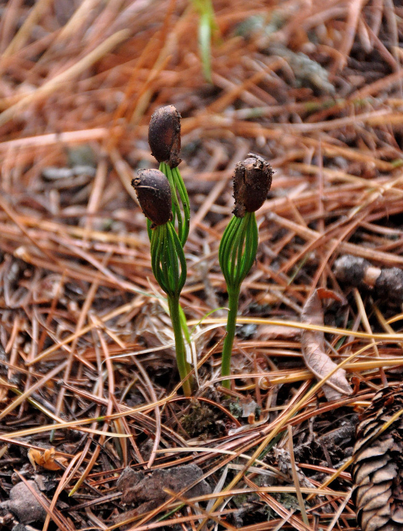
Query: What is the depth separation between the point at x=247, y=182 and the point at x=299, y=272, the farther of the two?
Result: 6.4 cm
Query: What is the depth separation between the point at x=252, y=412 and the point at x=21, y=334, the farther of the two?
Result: 3.2 cm
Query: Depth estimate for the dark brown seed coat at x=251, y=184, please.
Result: 14.2 cm
